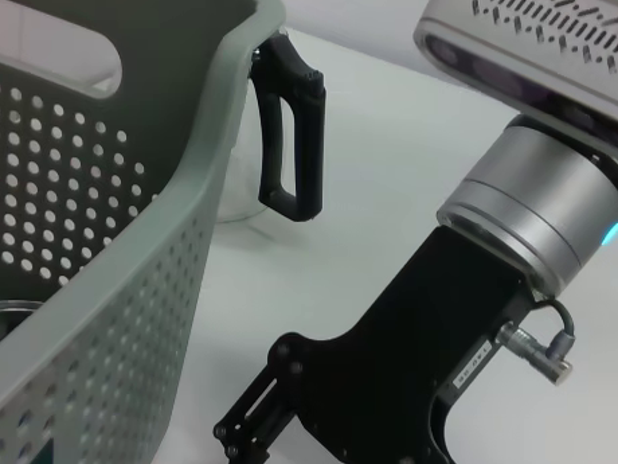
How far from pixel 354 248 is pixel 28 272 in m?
0.224

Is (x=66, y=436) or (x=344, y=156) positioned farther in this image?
(x=344, y=156)

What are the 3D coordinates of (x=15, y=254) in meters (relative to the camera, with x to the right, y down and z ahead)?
(-0.136, 0.011, 0.375)

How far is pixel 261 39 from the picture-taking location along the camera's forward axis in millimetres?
240

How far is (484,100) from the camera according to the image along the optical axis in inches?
33.05

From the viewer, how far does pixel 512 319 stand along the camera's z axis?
27.5 centimetres

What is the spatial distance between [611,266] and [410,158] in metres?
0.179

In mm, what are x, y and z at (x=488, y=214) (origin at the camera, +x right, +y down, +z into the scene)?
(58, -6, 271)

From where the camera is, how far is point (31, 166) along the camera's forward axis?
1.161 ft

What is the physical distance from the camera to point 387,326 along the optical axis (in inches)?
11.01

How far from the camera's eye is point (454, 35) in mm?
255

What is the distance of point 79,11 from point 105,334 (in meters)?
0.158

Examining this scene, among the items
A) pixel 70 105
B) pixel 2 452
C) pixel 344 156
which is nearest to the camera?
pixel 2 452

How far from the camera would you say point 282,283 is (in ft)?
1.582

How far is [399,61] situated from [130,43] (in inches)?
23.67

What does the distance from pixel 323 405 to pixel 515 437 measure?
6.62 inches

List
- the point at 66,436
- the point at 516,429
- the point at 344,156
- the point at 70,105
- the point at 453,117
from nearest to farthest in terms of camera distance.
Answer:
the point at 66,436, the point at 70,105, the point at 516,429, the point at 344,156, the point at 453,117

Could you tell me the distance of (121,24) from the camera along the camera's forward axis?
0.313 meters

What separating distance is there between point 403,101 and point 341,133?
0.402ft

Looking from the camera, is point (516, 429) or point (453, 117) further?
point (453, 117)

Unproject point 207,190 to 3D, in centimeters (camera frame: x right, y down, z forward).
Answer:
(-2.9, -1.2, 23.4)

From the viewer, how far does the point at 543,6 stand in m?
0.244

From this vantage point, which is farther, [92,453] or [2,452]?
[92,453]
